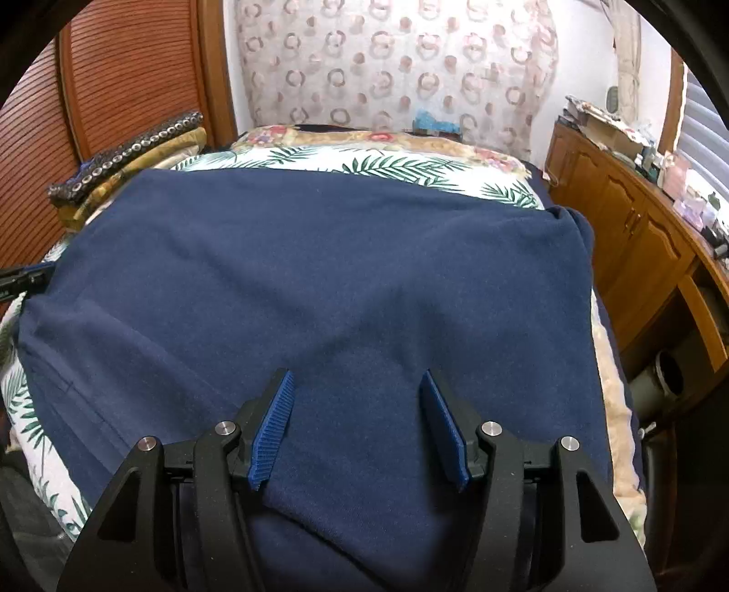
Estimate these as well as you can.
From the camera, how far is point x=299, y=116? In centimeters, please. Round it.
178 centimeters.
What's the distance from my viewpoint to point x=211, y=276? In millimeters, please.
170 millimeters.
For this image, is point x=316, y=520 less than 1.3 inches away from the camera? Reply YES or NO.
NO.
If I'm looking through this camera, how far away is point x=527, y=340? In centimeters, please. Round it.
12 centimeters.
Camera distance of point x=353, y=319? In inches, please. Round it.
6 inches.
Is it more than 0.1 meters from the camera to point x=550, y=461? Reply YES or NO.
NO.
